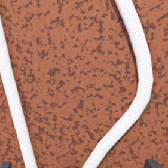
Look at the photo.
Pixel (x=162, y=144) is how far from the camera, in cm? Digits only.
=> 12.7
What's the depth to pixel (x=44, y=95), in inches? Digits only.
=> 5.1
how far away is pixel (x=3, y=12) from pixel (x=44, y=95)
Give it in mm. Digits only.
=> 50
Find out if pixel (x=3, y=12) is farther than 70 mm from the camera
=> Yep.
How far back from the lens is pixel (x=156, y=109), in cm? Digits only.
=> 12.3
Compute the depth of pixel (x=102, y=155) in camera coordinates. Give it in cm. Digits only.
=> 12.6
